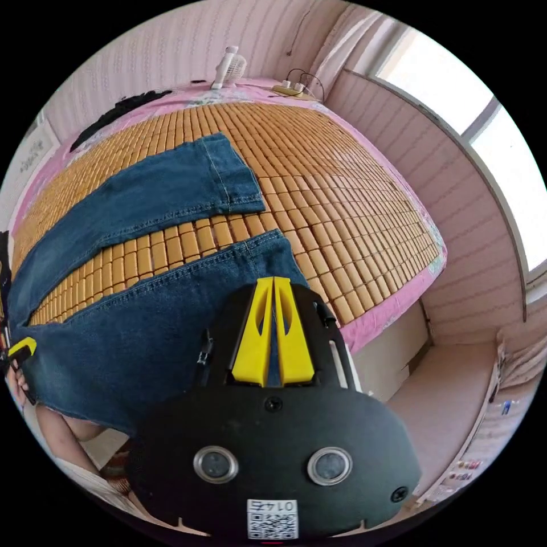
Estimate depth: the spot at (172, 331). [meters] 0.175 meters
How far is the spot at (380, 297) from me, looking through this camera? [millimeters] 264 millimeters
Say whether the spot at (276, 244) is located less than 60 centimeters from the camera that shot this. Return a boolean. True
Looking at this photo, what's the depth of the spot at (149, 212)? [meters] 0.216 meters
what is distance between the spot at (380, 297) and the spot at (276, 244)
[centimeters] 22.2 centimeters
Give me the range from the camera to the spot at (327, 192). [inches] 12.6 inches
